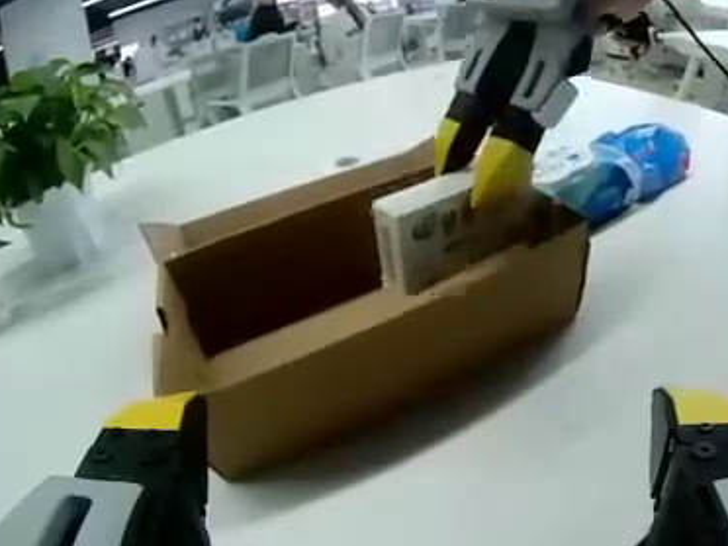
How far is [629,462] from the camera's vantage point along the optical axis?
19.4 cm

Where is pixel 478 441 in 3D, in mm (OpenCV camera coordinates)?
(68, 108, 239)

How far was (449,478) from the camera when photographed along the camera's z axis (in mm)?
224

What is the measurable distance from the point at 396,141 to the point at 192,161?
1.474 ft

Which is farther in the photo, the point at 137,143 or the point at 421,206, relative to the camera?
the point at 137,143

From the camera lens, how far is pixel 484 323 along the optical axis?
0.817 ft

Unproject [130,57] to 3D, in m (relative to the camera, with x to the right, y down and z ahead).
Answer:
(-3.320, -2.734, 4.445)

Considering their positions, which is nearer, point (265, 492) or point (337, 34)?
point (265, 492)

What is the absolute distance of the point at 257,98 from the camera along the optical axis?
2211mm

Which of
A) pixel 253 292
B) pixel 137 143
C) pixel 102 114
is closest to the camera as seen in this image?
pixel 253 292

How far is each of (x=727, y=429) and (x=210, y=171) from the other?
31.44 inches

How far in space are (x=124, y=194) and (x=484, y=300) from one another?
782 millimetres

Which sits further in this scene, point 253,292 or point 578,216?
point 253,292

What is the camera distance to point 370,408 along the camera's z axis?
251 mm

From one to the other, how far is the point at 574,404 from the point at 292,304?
0.790 ft

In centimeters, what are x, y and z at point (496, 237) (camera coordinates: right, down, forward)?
(8.7, -2.3, 26.5)

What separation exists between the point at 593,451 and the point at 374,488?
13.4cm

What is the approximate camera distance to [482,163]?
0.232 m

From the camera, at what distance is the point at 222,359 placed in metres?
0.338

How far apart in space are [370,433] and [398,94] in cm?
85.9

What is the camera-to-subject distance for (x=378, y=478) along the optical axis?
0.766 ft

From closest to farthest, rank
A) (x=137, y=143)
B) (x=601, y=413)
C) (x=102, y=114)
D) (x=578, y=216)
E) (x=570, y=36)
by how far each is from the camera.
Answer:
(x=570, y=36) → (x=601, y=413) → (x=578, y=216) → (x=102, y=114) → (x=137, y=143)

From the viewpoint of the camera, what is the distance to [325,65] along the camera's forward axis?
2.931m
